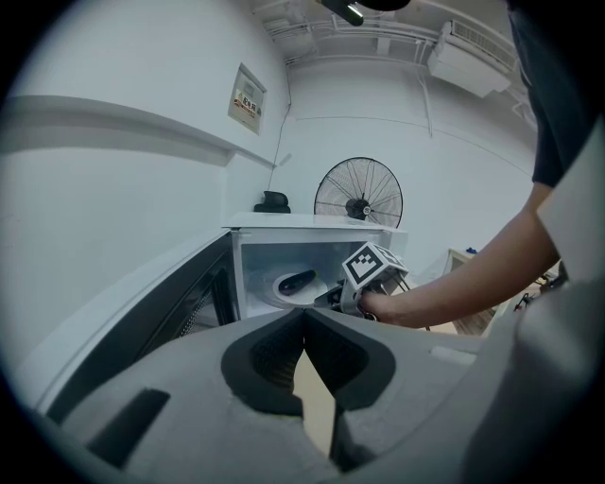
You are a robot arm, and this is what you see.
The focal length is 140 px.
Of the two, the point at column 257, row 311 and the point at column 268, row 130, the farther is the point at column 268, row 130.
Of the two, the point at column 230, row 120 and the point at column 362, row 287, the farther is the point at column 230, row 120.
Of the two, the point at column 301, row 111 and the point at column 192, row 314, the farther is the point at column 301, row 111.
The distance separating the point at column 362, row 287 and the point at column 301, row 111 is roughly 2.13 metres.
The 3D distance between the point at column 275, row 179 and the point at column 230, row 120 comes to 0.86 metres.
In the real scene, the point at column 192, row 314 and the point at column 268, row 130 are separated by 1.72 metres, point to point.
The estimated depth of the point at column 275, row 179 from the camera is 1.63 metres.
